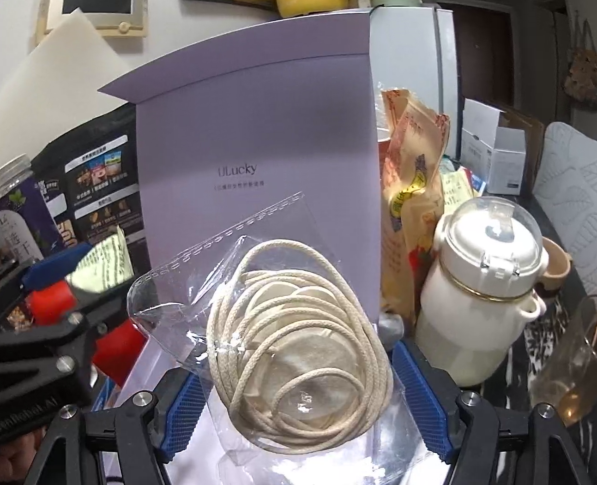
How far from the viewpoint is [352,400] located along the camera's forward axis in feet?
0.286

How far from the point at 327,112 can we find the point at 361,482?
0.949 ft

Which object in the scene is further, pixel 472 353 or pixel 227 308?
pixel 472 353

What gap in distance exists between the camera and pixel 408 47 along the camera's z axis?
614 mm

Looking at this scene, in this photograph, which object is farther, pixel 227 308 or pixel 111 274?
pixel 111 274

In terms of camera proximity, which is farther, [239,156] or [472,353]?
[239,156]

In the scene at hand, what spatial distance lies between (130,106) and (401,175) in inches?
10.68

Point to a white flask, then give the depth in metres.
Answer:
[474, 299], 0.161 metres

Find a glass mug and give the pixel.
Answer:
(590, 364)

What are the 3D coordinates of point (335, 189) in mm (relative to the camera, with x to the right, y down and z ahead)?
(28, -40, 211)

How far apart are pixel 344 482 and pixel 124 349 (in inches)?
9.25

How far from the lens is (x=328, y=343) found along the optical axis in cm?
9.0

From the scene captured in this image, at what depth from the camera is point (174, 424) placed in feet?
0.219

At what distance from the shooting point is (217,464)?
0.184 metres

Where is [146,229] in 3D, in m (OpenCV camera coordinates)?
(-0.153, -0.015, 0.258)

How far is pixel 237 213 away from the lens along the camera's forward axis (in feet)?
0.763

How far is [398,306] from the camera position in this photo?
0.236 m

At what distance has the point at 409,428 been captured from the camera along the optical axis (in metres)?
0.192

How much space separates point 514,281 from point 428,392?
0.116m
